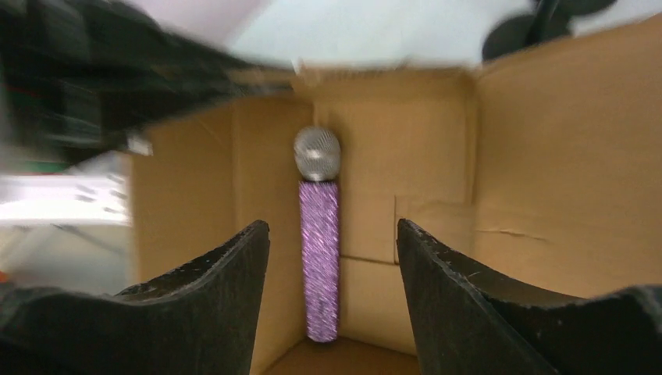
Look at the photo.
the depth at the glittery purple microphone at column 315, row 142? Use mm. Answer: 362 millimetres
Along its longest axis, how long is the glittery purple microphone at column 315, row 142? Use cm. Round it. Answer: 25 centimetres
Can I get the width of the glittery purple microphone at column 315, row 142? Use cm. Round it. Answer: 4 centimetres
